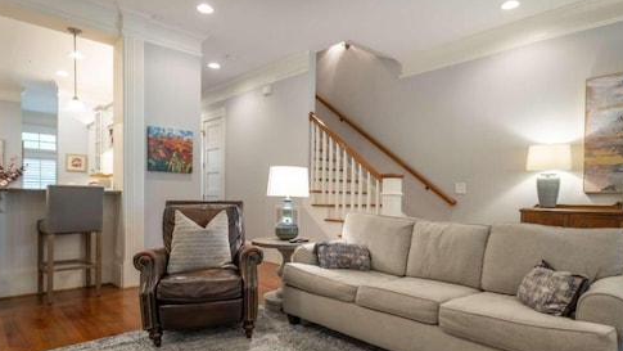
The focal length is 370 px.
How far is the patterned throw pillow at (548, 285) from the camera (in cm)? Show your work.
Endpoints: (521, 280), (578, 300)
Real size ≈ 30.1 cm
Apparent size = √((578 - 521)² + (300 - 280)²) = 60 px
Distance = focal length · real size / apparent size = 370 · 30.1 / 60 = 185.6 cm
